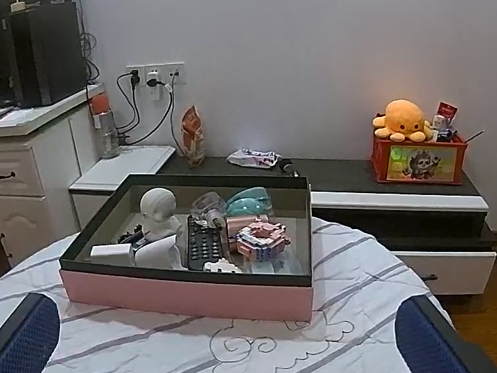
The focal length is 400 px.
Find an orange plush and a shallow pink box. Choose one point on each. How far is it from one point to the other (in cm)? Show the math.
Orange plush: pixel (404, 122), depth ≈ 124.8 cm
Shallow pink box: pixel (281, 296), depth ≈ 38.9 cm
Gap across the image ≈ 63.5 cm
Depth gap = 124.8 - 38.9 = 85.9 cm
Distance = sqrt(gap across the image^2 + depth gap^2) = sqrt(63.5^2 + 85.9^2) = 106.8 cm
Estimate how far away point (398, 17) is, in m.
1.287
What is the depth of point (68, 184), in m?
1.413
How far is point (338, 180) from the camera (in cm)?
137.9
